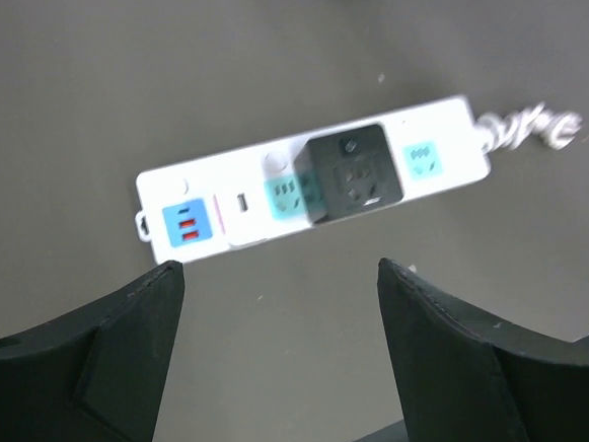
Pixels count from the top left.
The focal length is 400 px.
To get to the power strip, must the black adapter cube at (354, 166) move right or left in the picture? left
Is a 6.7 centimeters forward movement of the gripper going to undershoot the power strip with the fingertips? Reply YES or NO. YES
